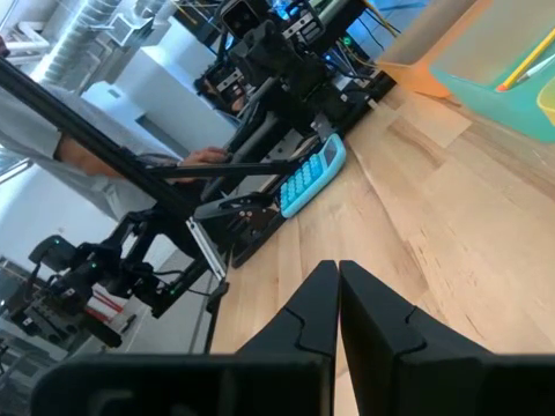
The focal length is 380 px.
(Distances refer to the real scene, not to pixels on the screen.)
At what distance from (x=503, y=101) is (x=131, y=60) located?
13.336 ft

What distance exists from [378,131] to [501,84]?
0.713 ft

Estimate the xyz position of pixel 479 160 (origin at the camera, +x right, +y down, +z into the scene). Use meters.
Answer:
(0.199, -0.047, 0.354)

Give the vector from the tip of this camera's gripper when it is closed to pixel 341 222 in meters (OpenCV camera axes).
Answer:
(0.068, 0.001, 0.392)

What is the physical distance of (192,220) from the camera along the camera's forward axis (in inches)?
29.76

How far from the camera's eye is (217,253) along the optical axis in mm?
777

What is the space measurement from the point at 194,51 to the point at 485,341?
406.9 cm

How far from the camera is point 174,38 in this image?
12.374 ft

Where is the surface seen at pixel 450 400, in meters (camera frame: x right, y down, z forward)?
(0.021, 0.023, 0.044)

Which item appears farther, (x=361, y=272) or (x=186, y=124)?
(x=186, y=124)

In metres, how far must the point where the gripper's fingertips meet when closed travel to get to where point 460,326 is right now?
0.193

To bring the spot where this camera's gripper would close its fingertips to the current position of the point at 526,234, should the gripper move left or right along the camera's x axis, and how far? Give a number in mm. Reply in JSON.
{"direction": "right", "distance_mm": 162}

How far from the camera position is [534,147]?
0.305 m

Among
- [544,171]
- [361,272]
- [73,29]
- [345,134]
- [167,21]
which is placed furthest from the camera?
[167,21]

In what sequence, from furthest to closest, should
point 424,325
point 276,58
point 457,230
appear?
1. point 276,58
2. point 457,230
3. point 424,325

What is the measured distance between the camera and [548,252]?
9.27 inches

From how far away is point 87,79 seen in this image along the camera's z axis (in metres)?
3.517

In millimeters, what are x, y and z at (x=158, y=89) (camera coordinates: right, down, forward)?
(-1179, -1190, 3868)

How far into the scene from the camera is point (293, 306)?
0.074 m

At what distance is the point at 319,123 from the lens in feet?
2.567

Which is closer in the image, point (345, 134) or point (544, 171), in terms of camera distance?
point (544, 171)

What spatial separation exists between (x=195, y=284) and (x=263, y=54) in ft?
1.731

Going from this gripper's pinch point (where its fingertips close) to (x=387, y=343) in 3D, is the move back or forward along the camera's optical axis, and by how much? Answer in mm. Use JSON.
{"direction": "back", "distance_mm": 45}

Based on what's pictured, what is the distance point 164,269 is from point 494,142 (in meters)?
0.768

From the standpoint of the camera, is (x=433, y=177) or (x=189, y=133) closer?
(x=433, y=177)

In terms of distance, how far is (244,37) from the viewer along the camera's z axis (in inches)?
21.36

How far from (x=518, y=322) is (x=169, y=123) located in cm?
405.4
